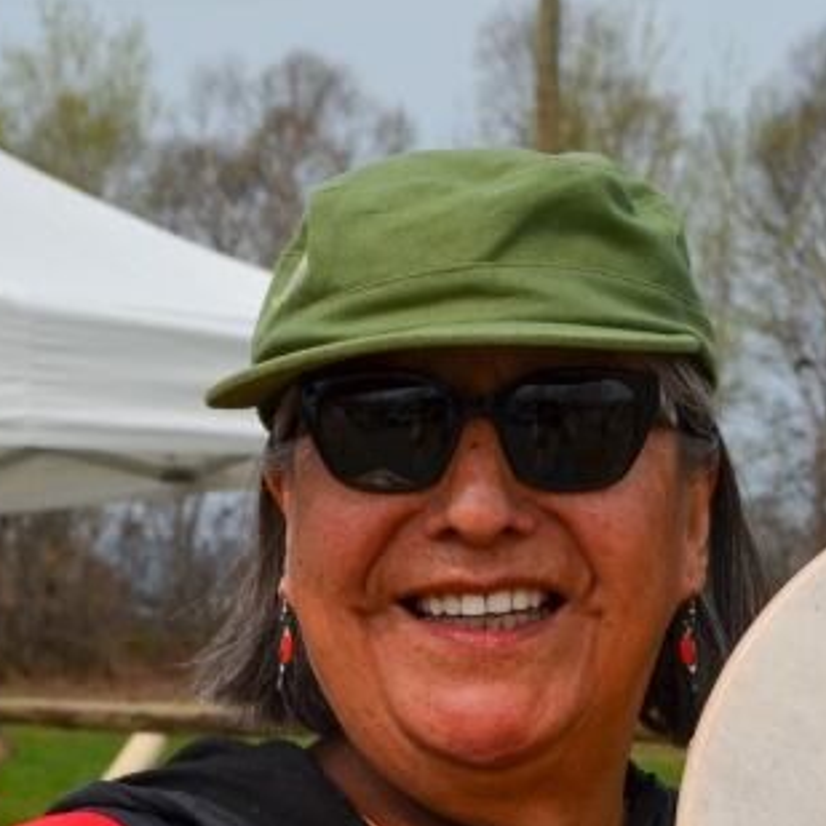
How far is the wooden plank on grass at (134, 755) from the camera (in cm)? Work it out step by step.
Opposite edges: (102, 779), (167, 736)
Physical span ≈ 17.0 cm
Span in pixels = √((167 − 102)² + (779 − 736)²) = 78 px
Focal length ≈ 2230 px
Depth = focal length × physical span / span in pixels = 2230 × 17.0 / 78 = 486.0 cm
